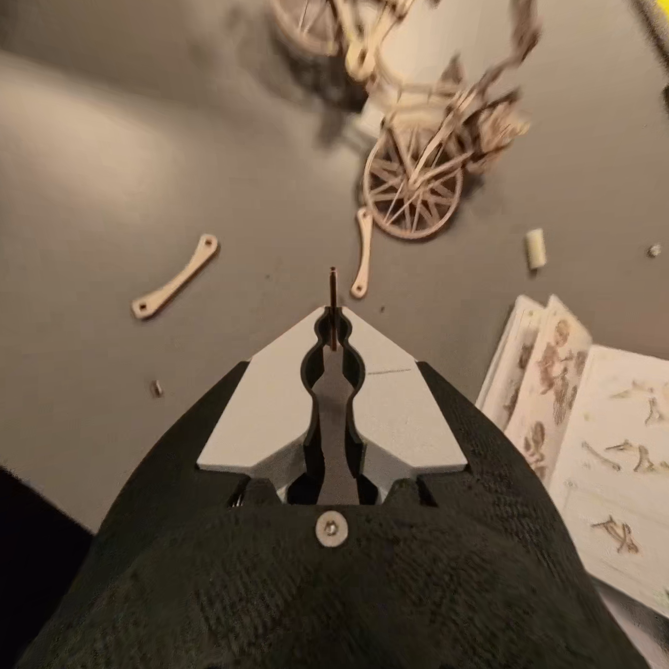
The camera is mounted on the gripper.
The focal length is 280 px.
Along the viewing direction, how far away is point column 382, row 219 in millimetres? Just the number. 182
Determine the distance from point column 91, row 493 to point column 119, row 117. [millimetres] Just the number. 190
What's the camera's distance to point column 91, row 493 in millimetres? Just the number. 138
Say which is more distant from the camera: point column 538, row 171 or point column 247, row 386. point column 538, row 171
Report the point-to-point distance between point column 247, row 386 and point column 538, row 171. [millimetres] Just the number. 276
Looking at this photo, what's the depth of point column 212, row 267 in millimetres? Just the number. 156
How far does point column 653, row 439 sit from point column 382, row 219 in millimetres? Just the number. 245
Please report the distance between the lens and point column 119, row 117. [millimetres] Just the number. 145
